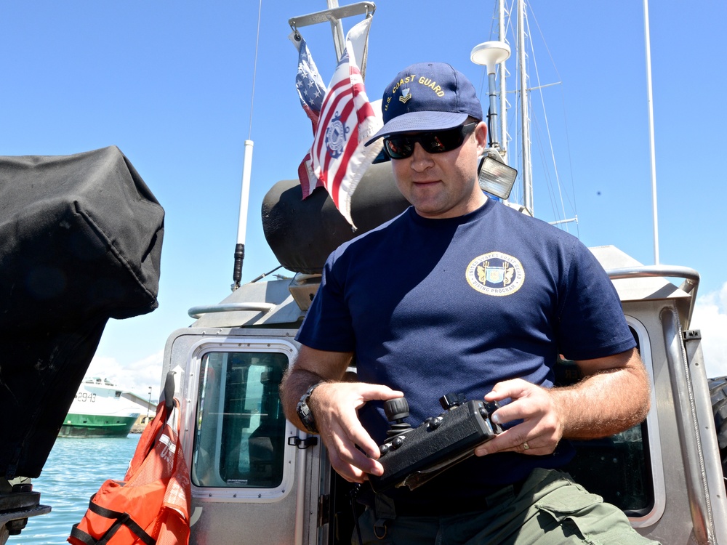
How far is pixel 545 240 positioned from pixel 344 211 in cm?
175

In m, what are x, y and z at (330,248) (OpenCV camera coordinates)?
(-0.17, -0.12, 3.59)

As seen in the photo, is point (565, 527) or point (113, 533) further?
point (113, 533)

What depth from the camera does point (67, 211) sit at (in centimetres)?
201

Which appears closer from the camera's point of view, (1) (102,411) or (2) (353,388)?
(2) (353,388)

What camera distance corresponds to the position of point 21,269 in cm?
206

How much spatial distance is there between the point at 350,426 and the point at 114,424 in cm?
6301

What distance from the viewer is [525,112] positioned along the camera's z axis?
38.8 feet

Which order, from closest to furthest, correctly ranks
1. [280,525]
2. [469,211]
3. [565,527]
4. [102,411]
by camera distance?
[565,527]
[469,211]
[280,525]
[102,411]

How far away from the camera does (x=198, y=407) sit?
3697mm

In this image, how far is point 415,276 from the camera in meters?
1.90

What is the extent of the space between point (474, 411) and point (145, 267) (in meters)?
1.30

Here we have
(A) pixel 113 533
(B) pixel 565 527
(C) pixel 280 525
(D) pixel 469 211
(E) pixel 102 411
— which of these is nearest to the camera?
(B) pixel 565 527

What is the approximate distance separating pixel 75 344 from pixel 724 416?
374 centimetres

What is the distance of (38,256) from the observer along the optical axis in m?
2.04

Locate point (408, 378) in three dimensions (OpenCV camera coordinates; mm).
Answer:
(118, 280, 1792)

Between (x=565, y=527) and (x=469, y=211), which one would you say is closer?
(x=565, y=527)

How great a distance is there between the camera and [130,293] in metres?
2.22

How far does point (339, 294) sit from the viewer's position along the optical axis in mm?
2090

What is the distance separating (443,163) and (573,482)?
0.94 meters

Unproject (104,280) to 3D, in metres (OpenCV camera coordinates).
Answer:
(-0.82, 0.03, 2.15)

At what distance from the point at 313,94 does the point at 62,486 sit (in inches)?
707

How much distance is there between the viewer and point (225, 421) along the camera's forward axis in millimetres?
3754
